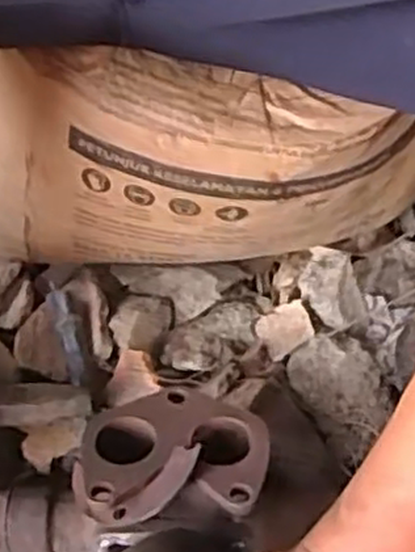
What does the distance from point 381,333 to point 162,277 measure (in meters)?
0.166

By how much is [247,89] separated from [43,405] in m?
0.237

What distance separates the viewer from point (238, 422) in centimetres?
48.1

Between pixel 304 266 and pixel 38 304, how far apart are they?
0.203 metres

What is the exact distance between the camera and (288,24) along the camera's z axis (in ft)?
1.181

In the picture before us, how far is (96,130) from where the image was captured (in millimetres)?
498

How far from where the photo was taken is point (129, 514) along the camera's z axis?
45.0 centimetres

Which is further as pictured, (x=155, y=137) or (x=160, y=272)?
(x=160, y=272)

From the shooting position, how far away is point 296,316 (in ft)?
1.981

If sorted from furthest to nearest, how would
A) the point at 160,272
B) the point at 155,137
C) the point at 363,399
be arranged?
the point at 160,272 > the point at 363,399 > the point at 155,137

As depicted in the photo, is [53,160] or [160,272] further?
[160,272]

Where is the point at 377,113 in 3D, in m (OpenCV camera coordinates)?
(0.094, -0.089, 0.485)

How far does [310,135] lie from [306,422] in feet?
0.668

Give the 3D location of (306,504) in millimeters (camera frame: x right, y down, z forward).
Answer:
(62, 142, 514)

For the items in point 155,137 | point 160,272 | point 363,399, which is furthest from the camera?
point 160,272

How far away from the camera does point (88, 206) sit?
54.4 centimetres

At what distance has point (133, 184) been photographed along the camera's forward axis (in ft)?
1.699

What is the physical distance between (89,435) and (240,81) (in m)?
0.221

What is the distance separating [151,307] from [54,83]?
19.0cm

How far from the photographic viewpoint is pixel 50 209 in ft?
1.842

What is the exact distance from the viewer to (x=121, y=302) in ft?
2.077

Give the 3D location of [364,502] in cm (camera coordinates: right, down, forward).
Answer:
(6.1, 8.8, 32.2)
